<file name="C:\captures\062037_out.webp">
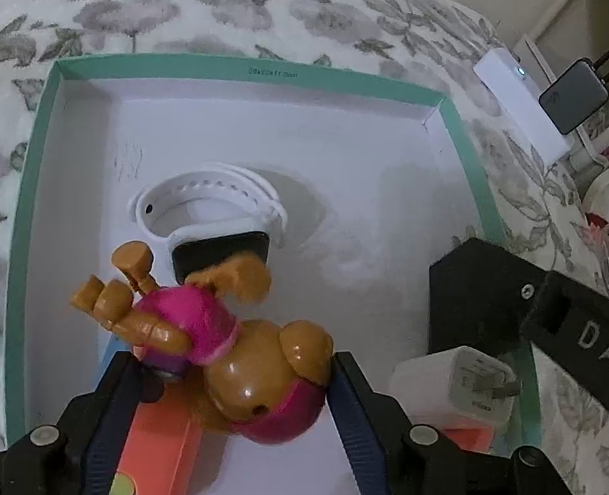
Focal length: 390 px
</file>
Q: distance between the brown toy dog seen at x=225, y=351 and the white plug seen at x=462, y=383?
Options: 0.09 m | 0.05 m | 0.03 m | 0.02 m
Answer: 0.09 m
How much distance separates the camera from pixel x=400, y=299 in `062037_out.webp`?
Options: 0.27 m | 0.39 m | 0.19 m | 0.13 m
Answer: 0.19 m
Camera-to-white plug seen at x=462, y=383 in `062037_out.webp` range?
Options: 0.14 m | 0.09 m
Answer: 0.14 m
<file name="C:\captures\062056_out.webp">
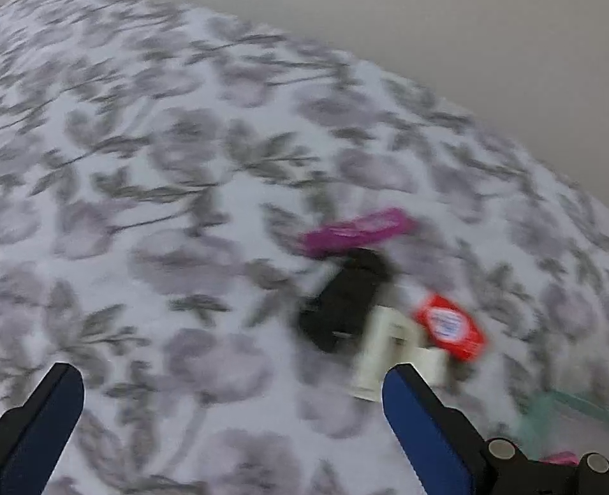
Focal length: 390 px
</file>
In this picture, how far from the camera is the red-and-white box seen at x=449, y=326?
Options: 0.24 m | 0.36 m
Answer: 0.24 m
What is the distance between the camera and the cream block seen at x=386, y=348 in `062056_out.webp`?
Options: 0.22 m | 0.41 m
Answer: 0.22 m
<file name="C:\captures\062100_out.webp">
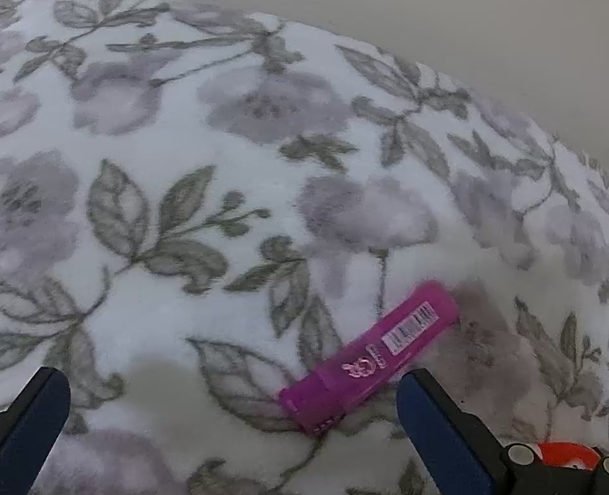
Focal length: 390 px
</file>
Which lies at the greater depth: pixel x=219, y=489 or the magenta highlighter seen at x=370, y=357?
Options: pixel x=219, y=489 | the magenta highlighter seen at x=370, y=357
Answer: the magenta highlighter seen at x=370, y=357
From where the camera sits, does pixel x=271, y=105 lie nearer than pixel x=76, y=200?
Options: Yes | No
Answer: No
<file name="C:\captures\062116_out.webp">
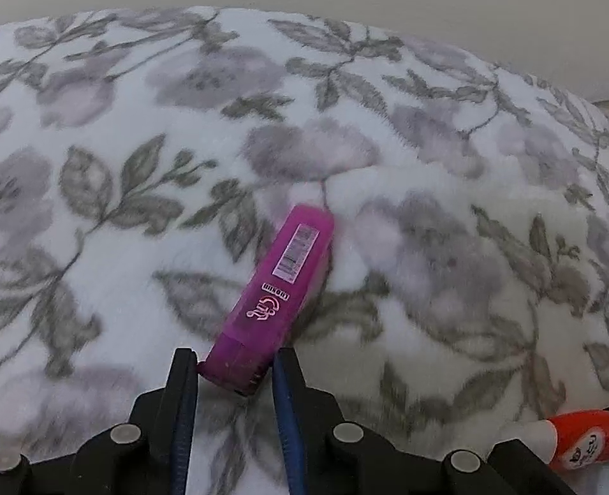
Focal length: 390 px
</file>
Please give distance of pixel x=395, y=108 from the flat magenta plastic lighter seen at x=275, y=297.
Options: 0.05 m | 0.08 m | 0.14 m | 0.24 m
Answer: 0.14 m
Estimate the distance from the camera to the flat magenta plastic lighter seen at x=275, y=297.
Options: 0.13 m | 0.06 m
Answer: 0.13 m
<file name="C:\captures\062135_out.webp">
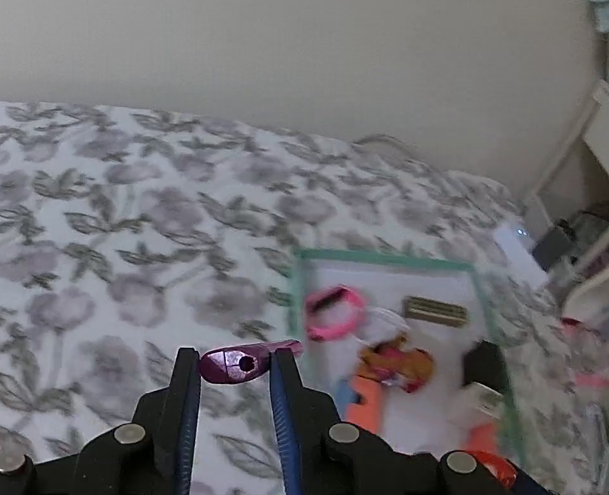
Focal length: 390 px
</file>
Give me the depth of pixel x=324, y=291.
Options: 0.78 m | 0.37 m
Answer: 0.37 m
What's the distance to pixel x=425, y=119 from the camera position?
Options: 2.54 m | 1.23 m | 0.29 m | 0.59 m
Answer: 0.59 m
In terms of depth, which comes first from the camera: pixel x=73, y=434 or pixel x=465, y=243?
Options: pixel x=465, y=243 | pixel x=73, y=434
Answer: pixel x=73, y=434
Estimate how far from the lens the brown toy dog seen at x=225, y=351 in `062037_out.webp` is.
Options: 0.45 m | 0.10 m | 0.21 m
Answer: 0.10 m
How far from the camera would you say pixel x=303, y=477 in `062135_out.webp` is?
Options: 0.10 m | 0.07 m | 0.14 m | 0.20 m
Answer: 0.07 m
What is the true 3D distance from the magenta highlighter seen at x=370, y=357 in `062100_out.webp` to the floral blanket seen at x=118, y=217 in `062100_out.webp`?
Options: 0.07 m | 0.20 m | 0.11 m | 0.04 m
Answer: 0.11 m
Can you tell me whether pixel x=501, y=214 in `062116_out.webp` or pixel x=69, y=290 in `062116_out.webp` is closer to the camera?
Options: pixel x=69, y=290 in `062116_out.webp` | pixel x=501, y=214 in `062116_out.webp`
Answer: pixel x=69, y=290 in `062116_out.webp`
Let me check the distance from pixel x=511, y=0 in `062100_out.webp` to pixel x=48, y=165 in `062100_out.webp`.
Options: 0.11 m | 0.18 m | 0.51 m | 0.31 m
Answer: 0.31 m
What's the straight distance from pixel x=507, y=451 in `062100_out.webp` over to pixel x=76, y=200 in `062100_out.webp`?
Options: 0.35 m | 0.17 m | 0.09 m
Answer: 0.17 m
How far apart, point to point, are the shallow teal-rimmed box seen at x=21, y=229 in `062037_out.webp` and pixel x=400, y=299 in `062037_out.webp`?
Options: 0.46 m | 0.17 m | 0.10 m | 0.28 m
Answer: 0.17 m
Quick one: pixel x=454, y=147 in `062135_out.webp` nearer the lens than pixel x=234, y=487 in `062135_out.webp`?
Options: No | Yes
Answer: No
